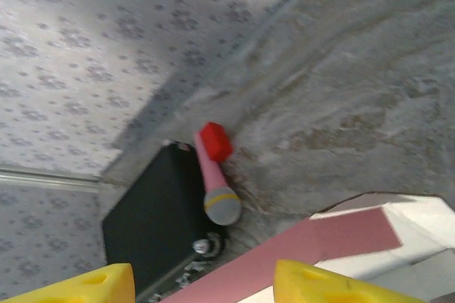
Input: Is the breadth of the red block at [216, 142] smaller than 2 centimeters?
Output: no
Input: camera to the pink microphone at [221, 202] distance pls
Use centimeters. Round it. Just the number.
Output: 44
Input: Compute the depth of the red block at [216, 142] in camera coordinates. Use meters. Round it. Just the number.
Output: 0.49
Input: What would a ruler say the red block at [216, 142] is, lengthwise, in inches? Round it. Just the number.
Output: 3
